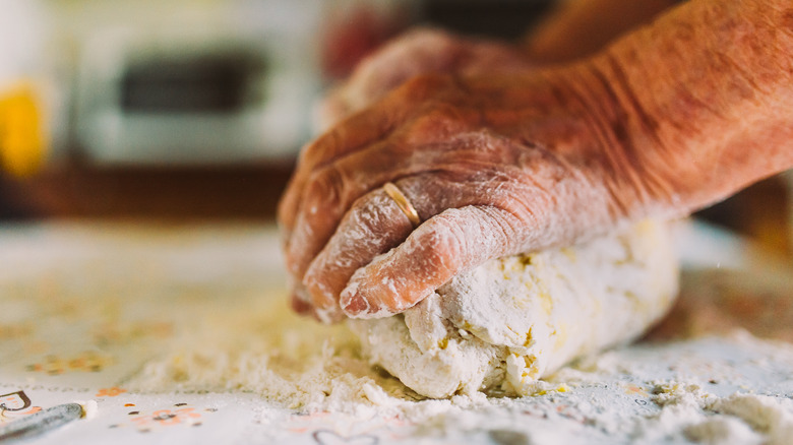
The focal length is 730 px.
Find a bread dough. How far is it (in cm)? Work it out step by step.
Pixel: (528, 313)
Opposite edges: (372, 362), (674, 264)
Apparent span = √((674 - 372)² + (362 - 264)²) = 318 px
Physical span ≈ 12.7 cm
Distance = focal length × physical span / apparent span = 730 × 12.7 / 318 = 29.2 cm
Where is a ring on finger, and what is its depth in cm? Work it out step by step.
Pixel: (403, 203)
Opposite edges: (385, 183), (419, 224)
Apparent span = √((419 - 385)² + (224 - 183)²) = 53 px
Physical span ≈ 2.1 cm
Distance = focal length × physical span / apparent span = 730 × 2.1 / 53 = 28.9 cm
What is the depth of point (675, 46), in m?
0.314
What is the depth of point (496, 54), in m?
0.441
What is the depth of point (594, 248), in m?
0.341
